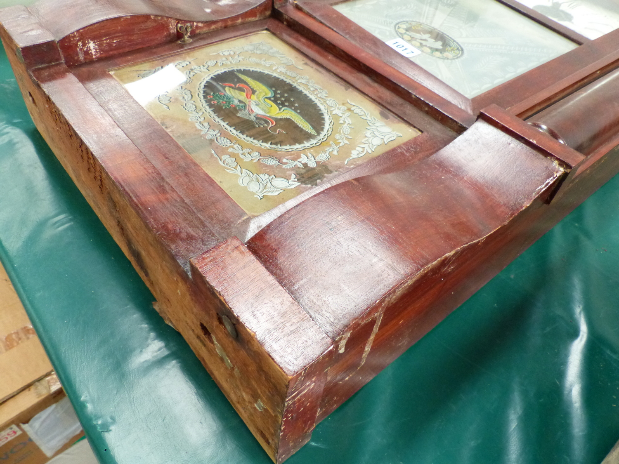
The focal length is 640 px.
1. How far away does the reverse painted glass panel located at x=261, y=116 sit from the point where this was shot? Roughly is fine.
0.58 meters
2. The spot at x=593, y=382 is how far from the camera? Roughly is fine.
0.59 meters
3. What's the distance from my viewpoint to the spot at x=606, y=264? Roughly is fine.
0.69 meters
